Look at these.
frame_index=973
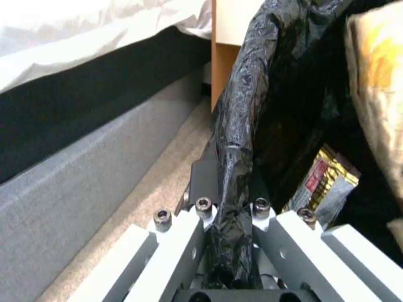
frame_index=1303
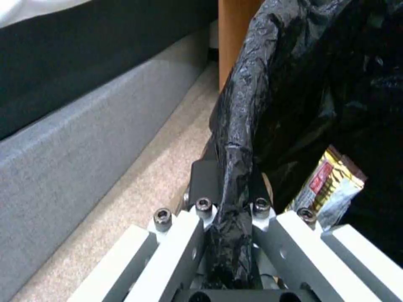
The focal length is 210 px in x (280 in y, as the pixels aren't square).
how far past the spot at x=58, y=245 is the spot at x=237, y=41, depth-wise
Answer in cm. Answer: 26.7 cm.
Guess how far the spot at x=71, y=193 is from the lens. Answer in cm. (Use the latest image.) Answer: 41.7 cm.
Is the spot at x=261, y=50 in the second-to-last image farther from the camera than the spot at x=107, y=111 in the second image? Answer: No.
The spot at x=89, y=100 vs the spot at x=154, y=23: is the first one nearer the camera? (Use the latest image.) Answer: Yes.
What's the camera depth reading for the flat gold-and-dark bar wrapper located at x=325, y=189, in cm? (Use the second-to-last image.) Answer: 23.7 cm.
